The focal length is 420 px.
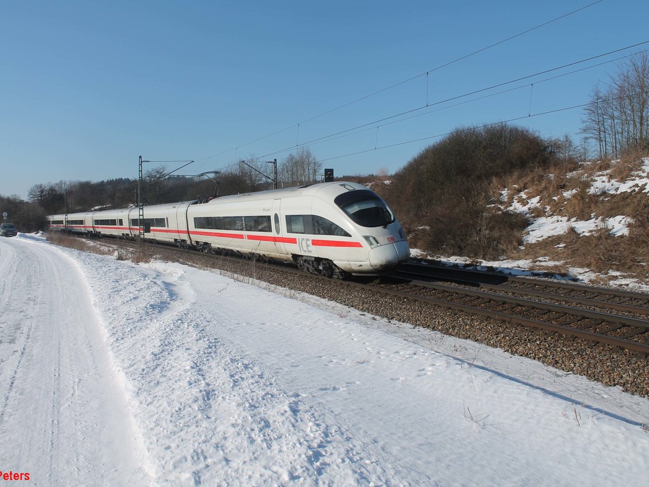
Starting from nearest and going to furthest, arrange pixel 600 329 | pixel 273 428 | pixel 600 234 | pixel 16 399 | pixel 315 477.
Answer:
pixel 315 477, pixel 273 428, pixel 16 399, pixel 600 329, pixel 600 234

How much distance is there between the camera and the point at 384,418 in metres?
4.20

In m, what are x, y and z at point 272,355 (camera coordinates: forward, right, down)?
(5.90, -0.73, 1.56)

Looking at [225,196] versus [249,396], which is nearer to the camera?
[249,396]

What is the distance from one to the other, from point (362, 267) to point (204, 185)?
2026 inches

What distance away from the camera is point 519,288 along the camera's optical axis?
11084mm

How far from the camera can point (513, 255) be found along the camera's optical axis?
17.1 meters

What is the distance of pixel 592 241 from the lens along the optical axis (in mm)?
15114

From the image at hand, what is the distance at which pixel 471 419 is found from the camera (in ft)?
14.0

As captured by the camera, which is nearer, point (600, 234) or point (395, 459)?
point (395, 459)

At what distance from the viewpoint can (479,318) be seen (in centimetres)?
843

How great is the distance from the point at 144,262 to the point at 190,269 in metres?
4.51

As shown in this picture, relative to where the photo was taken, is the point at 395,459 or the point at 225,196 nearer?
the point at 395,459

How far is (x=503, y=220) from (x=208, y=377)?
57.6 ft

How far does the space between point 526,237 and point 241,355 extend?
52.7 feet

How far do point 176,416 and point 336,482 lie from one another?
1758 millimetres

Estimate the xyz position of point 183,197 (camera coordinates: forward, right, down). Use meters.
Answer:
(64.60, -21.54, -7.00)

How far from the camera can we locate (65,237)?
38.5 m

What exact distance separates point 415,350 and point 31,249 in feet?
96.5

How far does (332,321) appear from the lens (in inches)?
311

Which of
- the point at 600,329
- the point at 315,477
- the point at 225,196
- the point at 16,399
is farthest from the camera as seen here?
the point at 225,196

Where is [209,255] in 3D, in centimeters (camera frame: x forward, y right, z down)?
(2025, -550, 60)

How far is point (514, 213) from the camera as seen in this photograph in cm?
2003
